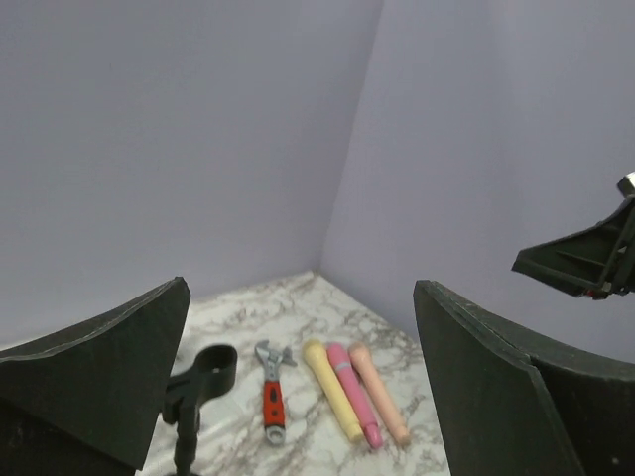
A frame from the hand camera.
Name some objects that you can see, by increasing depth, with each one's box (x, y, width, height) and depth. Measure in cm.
1. black plastic holder: [161, 344, 76, 132], 40.5 cm
2. red adjustable wrench: [255, 340, 43, 105], 78.4 cm
3. yellow cylindrical stick: [303, 339, 62, 104], 79.1 cm
4. pink cylindrical stick: [327, 343, 56, 106], 79.7 cm
5. peach cylindrical stick: [348, 342, 63, 104], 81.4 cm

